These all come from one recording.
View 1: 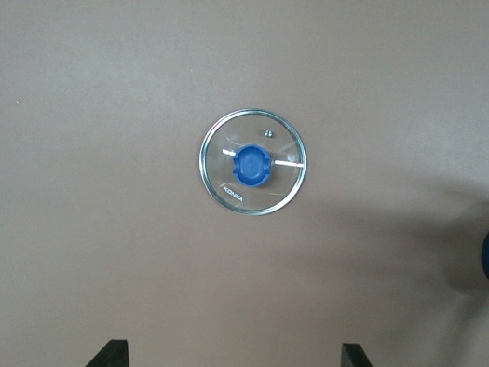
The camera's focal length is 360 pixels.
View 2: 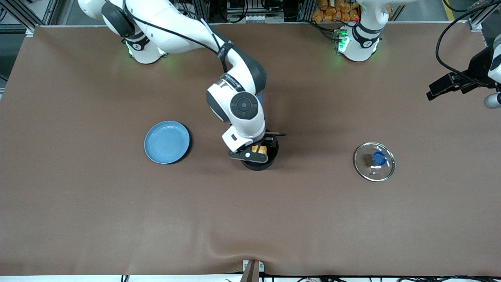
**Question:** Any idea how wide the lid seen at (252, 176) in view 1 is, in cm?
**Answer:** 17.2cm

